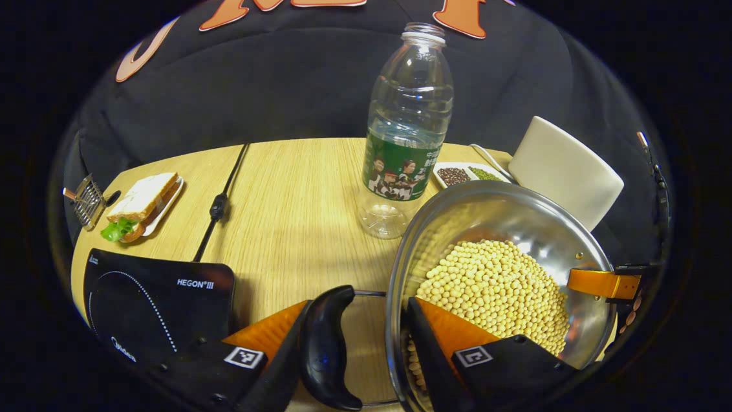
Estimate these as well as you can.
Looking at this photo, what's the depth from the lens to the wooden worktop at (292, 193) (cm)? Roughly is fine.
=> around 27 cm
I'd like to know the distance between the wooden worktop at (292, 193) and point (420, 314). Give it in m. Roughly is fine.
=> around 0.23 m
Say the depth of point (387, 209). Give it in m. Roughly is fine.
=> around 0.20 m
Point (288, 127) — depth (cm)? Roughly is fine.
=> around 40 cm
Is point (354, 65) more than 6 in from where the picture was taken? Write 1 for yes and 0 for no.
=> 1
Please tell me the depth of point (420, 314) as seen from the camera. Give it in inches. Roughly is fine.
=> around 4 in
